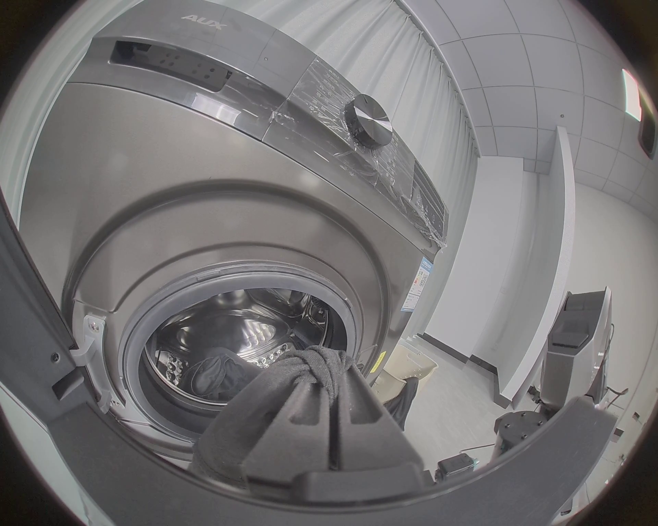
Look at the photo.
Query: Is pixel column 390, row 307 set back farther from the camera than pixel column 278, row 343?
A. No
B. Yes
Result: A
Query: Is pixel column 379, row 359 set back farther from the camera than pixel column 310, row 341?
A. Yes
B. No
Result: B
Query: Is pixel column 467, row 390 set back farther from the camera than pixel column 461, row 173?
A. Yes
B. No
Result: B
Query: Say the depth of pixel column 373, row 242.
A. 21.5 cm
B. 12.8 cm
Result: A
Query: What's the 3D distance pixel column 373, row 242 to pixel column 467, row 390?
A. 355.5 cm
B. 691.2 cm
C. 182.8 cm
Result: C
